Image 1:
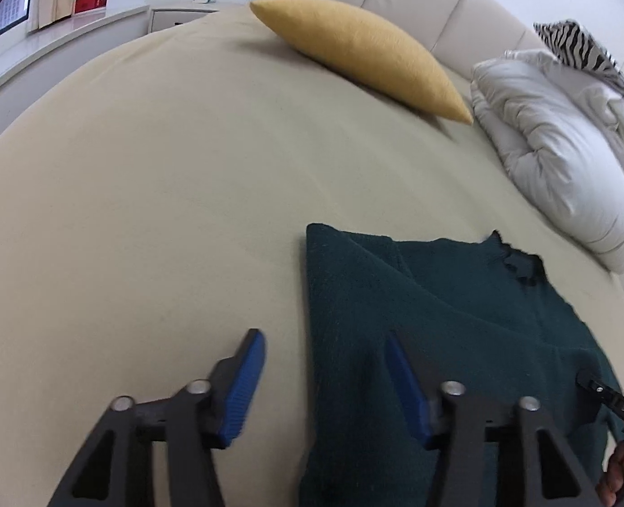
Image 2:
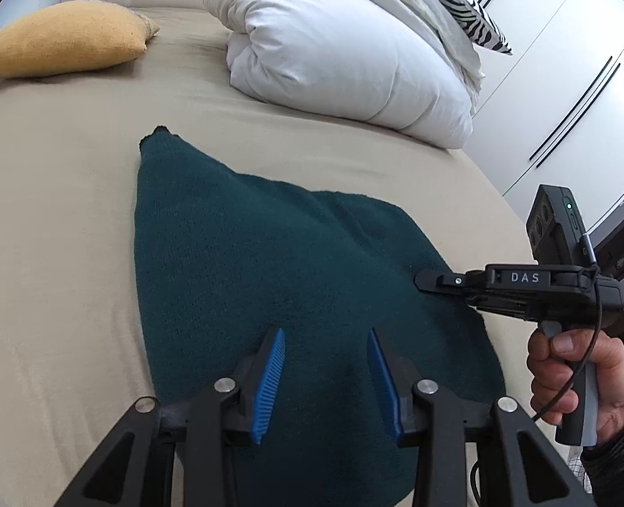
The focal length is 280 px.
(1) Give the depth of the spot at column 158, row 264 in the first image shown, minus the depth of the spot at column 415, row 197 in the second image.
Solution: -255 mm.
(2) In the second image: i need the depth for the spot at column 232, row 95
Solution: Around 381 mm.
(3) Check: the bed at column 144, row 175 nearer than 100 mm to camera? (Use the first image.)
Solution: No.
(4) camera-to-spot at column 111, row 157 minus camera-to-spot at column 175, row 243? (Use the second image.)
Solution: Around 59 mm.
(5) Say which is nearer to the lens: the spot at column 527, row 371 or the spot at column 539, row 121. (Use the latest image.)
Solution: The spot at column 527, row 371.
